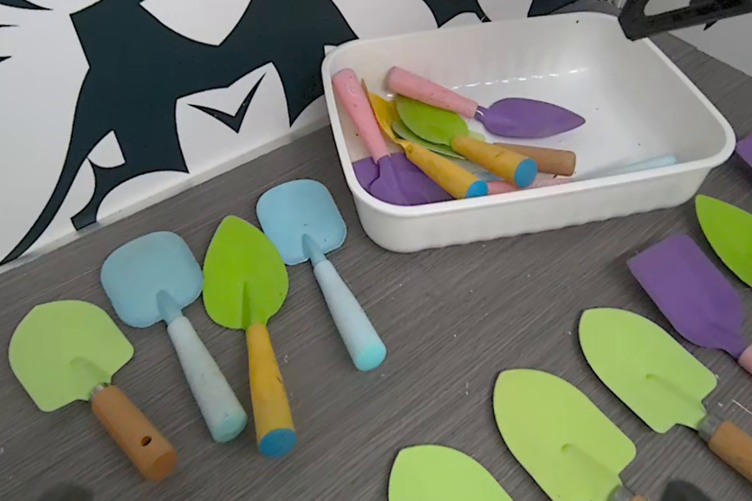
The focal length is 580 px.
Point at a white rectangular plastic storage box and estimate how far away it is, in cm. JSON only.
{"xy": [566, 61], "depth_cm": 67.7}
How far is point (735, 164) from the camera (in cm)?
59.3
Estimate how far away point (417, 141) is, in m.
0.586
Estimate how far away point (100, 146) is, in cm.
54.0
